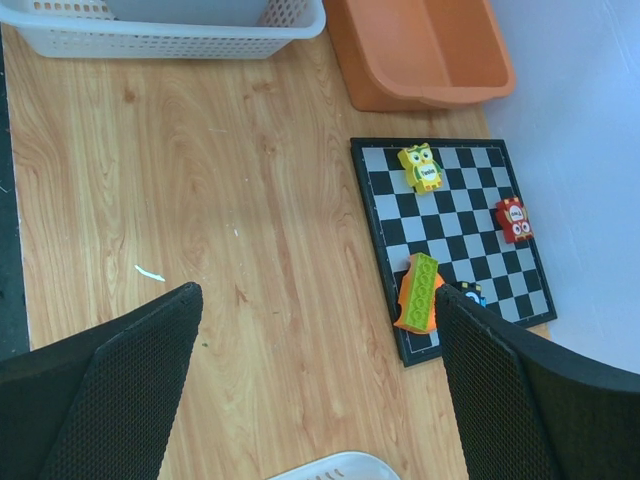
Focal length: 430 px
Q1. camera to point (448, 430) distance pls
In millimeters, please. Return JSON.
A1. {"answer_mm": 569}

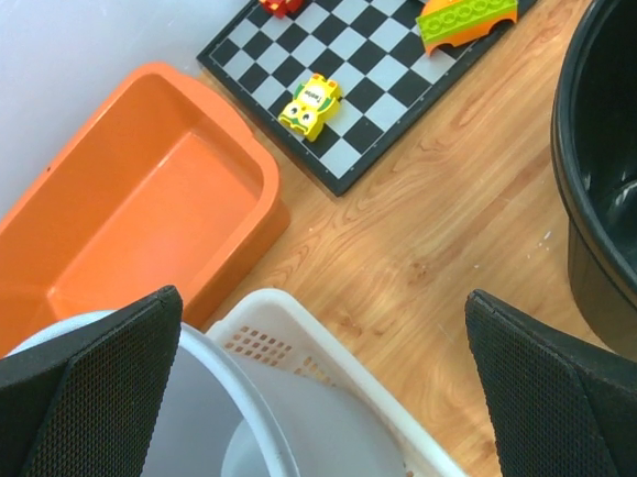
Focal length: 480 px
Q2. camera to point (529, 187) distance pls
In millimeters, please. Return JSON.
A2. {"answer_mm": 459}

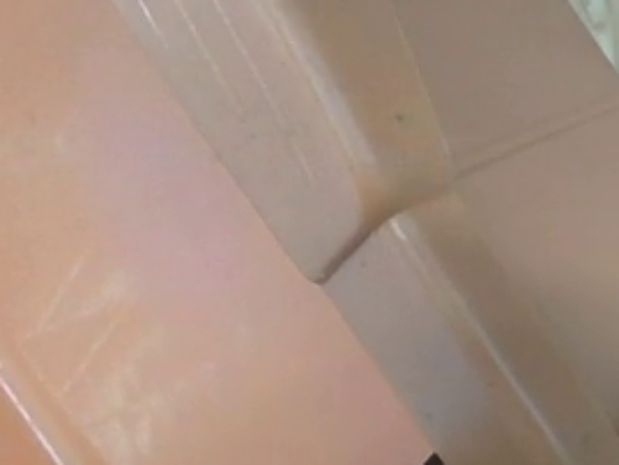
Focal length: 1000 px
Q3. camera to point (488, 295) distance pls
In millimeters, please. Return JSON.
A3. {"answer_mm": 98}

